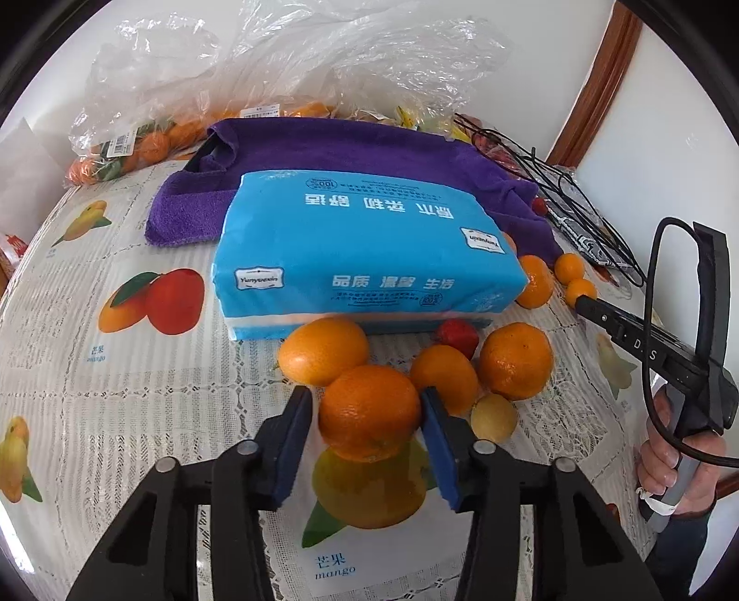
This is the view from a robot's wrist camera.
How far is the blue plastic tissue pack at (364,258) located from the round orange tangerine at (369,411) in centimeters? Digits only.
5.9
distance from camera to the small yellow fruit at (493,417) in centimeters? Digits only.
12.4
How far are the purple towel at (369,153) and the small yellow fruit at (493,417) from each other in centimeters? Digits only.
32.1
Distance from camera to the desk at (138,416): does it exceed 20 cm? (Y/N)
N.
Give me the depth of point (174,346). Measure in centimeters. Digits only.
13.2
